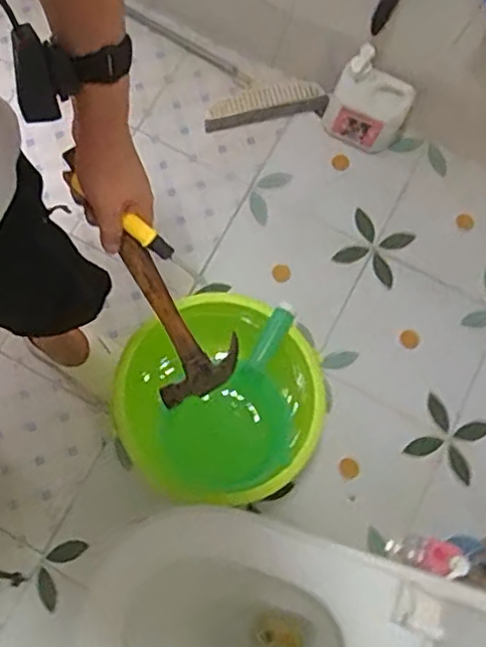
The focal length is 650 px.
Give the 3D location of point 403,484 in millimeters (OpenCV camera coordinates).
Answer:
(296, 303, 1302)

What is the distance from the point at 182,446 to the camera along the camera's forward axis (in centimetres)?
103.8

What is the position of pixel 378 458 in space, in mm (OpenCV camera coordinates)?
(254, 259, 1322)

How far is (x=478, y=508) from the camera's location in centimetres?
127.4

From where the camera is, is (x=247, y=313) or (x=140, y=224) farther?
(x=247, y=313)

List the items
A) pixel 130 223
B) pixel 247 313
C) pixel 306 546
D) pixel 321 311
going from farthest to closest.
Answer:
pixel 321 311 > pixel 247 313 > pixel 306 546 > pixel 130 223

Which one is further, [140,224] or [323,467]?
[323,467]

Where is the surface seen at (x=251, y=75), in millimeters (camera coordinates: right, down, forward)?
(13, -570, 1477)

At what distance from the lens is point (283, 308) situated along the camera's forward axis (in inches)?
40.70

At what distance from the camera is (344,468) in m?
1.313

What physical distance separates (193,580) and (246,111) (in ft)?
3.231

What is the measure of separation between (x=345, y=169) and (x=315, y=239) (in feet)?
0.549

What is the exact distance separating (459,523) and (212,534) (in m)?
0.523

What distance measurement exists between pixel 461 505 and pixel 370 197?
2.084 feet

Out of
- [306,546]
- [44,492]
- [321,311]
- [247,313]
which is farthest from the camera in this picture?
[321,311]

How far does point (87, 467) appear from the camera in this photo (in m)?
1.278

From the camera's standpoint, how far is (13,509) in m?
1.215

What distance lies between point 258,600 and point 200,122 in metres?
0.975

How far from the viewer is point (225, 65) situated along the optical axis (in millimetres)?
1486

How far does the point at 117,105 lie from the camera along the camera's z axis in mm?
498

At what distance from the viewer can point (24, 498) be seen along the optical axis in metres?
1.224

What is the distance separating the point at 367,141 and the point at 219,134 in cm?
31.9

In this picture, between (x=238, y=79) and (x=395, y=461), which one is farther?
(x=238, y=79)
